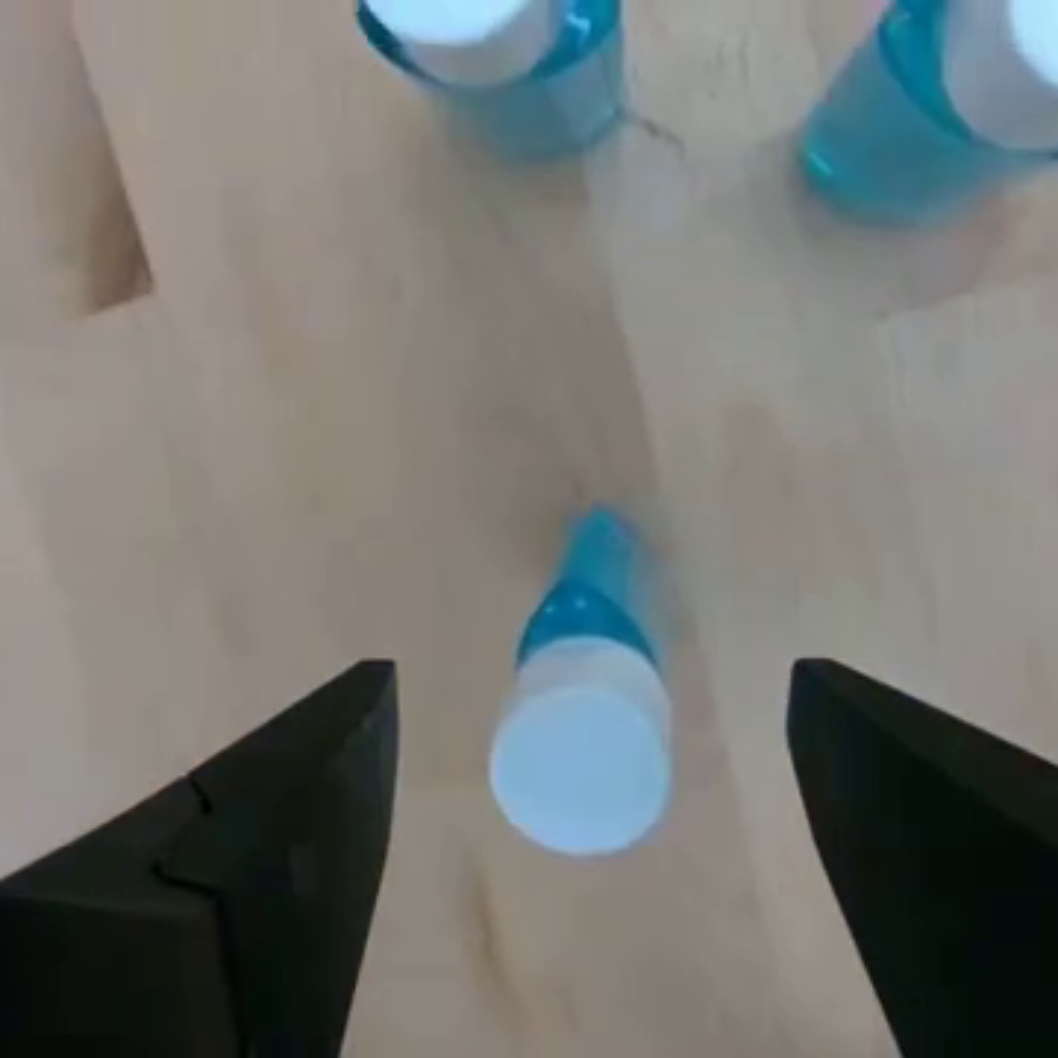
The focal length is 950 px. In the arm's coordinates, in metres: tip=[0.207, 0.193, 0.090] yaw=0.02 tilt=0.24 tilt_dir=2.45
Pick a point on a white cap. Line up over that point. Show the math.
White cap: pixel (577, 750)
Going straight down, the gripper lands at: (592, 692)
Gap right in the image ≈ -0.001 m
Gap up in the image ≈ -0.004 m
Image right, in the arm's axes = (cos(yaw), sin(yaw)) = (cos(0.02), sin(0.02)) = (1.000, 0.020)
Image up, in the arm's axes = (-sin(yaw), cos(yaw)) = (-0.020, 1.000)
Move = gap right × image right + gap up × image up = -0.001 × (1.000, 0.020) + (-0.004) × (-0.020, 1.000) = (-0.001, -0.004) m
Target = tip + move = (0.207, 0.193) + (-0.001, -0.004) = (0.206, 0.189) m
Length of the move = √((-0.001)² + (-0.004)²) = 0.004 m
Lined up already (within 0.02 m)? 0.004 < 0.02, so yes
